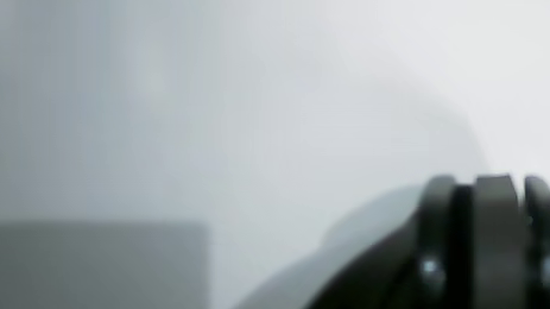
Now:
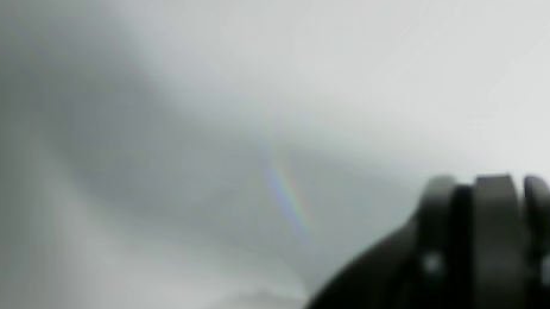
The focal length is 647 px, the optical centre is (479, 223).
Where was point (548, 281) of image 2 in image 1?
on the gripper
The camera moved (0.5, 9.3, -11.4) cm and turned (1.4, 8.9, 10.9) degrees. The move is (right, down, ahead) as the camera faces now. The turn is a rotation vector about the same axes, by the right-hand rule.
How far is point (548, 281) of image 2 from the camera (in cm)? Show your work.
Same point in image 1: it moves with the camera, so can't triangulate
Depth by eye ≈ 9.8 cm
